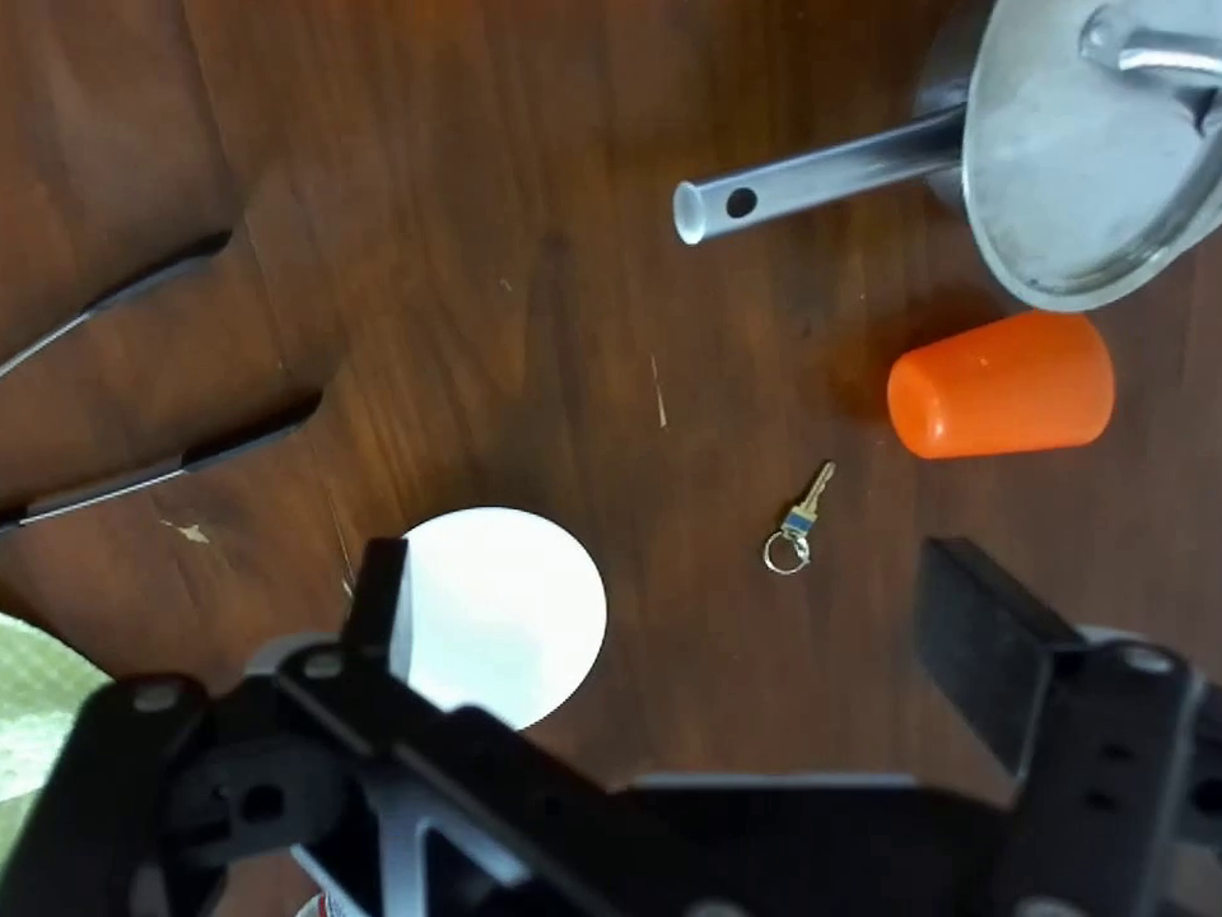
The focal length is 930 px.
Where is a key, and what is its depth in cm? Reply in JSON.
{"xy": [798, 520], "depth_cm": 53.5}
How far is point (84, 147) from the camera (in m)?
0.39
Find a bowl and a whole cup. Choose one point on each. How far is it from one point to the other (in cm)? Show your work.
Bowl: at (511, 611), depth ≈ 50.9 cm
Whole cup: at (1003, 385), depth ≈ 46.6 cm
Difference across the image ≈ 27.2 cm
Depth difference = 50.9 - 46.6 = 4.3 cm
Total distance = √(difference across the image² + depth difference²) = √(27.2² + 4.3²) = 27.5 cm
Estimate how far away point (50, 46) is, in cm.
37.8
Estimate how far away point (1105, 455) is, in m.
0.58
